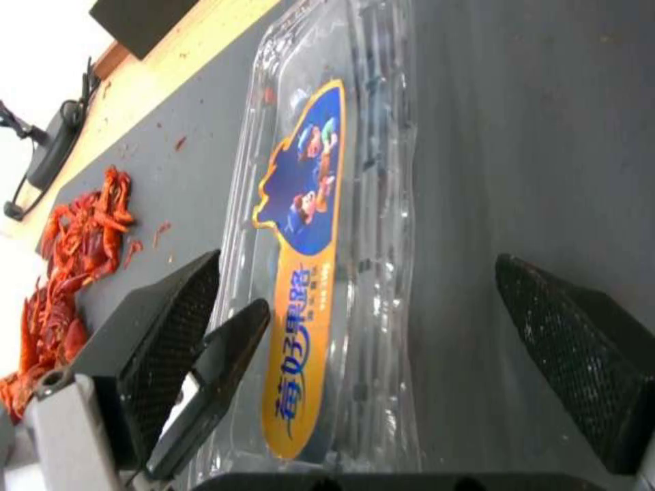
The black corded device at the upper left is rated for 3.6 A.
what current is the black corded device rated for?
3.6 A

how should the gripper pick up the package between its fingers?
Grip it lightly by the sides, since thin plastic like that can crush easily.

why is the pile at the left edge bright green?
It isn't green, the pile is red.

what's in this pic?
A clear plastic package with a yellow and blue label sits on a dark surface between black gripper fingers, with a pile of red crayfish-like pieces and a black corded device off to the left.

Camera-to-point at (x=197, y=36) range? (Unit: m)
0.420 metres.

